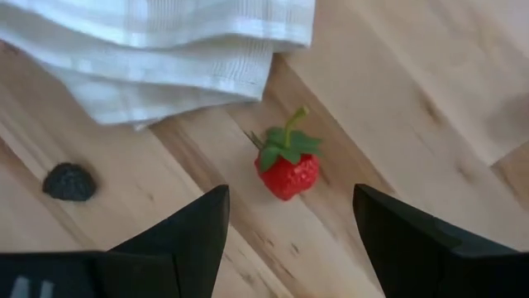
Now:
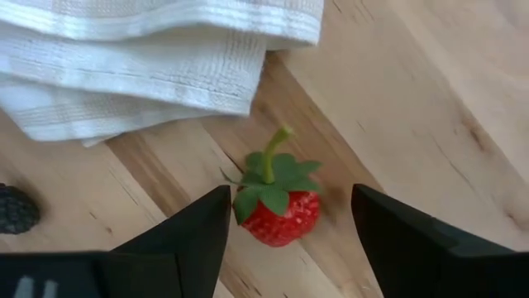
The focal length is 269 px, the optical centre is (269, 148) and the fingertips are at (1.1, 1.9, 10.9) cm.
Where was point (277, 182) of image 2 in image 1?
[291, 147]
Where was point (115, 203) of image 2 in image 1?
[156, 175]
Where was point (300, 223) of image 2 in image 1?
[305, 178]
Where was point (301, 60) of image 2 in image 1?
[298, 59]
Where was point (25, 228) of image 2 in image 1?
[83, 198]
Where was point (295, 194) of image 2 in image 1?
[304, 156]
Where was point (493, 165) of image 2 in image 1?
[444, 133]
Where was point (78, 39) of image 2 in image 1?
[140, 48]
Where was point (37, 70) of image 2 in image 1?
[111, 70]
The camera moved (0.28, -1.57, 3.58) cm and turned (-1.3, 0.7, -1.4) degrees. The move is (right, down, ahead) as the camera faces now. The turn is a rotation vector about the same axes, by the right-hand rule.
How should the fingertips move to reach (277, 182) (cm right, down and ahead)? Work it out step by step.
In image 1: (291, 147)
Lens distortion: small
Corrected for the turn = (291, 147) rotated by (1.3, -0.7, 1.4) degrees = (288, 141)
Parallax in y = 141 − 182 = -41 px
Pixels from centre = 141 − 148 = -7 px
Depth = (focal length × move down − pixels from centre × move ahead) ÷ parallax = (269 × (-1.57) − (-7) × 3.58) ÷ (-41) = (-422.33 − (-25.06)) ÷ (-41) = -397.27 ÷ (-41) = 9.7 cm
Right of the camera = (x − centre x) × depth ÷ focal length = (277 − 269) × 9.7 ÷ 269 = 0.3 cm
Down from the camera = (y − centre y) × depth ÷ focal length = (182 − 148) × 9.7 ÷ 269 = 1.2 cm
Offset = (right, down, depth) − fingertips = (0.3, 1.2, 9.7) − (1.1, 1.9, 10.9) = (-0.8, -0.7, -1.2) cm
Is that point where the fingertips would close? maybe
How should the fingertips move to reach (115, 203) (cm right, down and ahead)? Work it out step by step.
In image 1: (156, 175)
Lens distortion: small
Corrected for the turn = (156, 175) rotated by (1.3, -0.7, 1.4) degrees = (152, 166)
Parallax in x = 152 − 115 = 37 px
Pixels from centre = 152 − 269 = -117 px
Depth = (focal length × move right − pixels from centre × move ahead) ÷ parallax = (269 × 0.28 − (-117) × 3.58) ÷ 37 = (75.32 − (-418.86)) ÷ 37 = 494.18 ÷ 37 = 13.4 cm
Right of the camera = (x − centre x) × depth ÷ focal length = (115 − 269) × 13.4 ÷ 269 = -7.7 cm
Down from the camera = (y − centre y) × depth ÷ focal length = (203 − 148) × 13.4 ÷ 269 = 2.7 cm
Offset = (right, down, depth) − fingertips = (-7.7, 2.7, 13.4) − (1.1, 1.9, 10.9) = (-8.8, 0.8, 2.5) cm
Is that point where the fingertips would close? no
